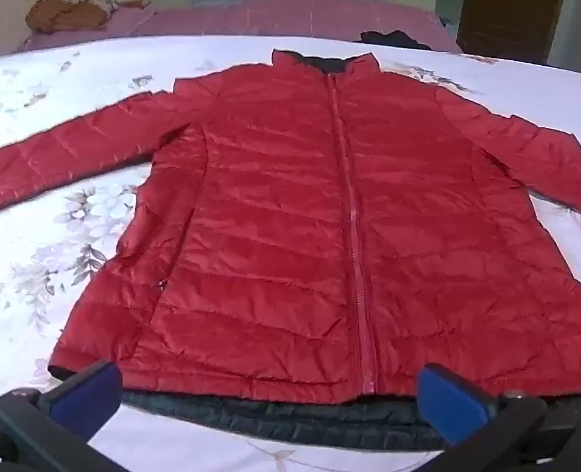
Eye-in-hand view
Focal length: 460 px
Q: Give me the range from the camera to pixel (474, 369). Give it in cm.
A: Roughly 30.4 cm.
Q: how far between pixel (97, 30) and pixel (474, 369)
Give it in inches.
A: Roughly 76.7 in.
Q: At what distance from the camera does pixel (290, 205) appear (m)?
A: Roughly 0.434 m.
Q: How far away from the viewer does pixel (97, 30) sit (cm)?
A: Roughly 168.4 cm.
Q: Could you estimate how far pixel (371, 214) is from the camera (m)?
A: Roughly 0.428 m.
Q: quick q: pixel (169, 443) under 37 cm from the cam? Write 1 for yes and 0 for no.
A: 1
